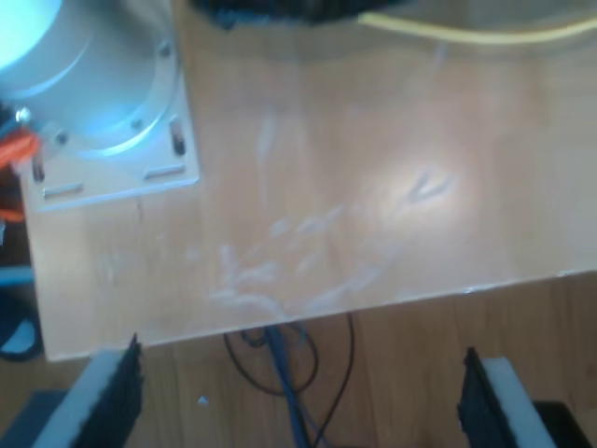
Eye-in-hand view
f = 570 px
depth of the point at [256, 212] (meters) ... 0.417
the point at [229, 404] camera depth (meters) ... 1.226
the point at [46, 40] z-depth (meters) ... 0.277
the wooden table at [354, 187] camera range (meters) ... 0.417
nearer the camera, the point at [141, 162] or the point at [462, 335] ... point at [141, 162]
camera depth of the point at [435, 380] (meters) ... 1.200
